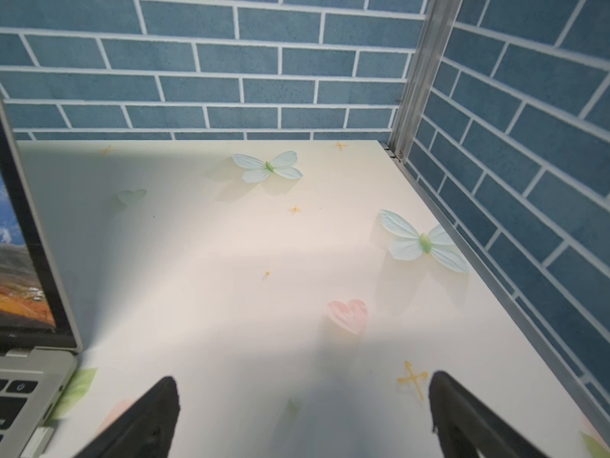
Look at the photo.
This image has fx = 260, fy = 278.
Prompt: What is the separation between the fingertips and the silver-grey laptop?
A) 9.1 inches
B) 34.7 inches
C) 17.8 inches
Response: A)

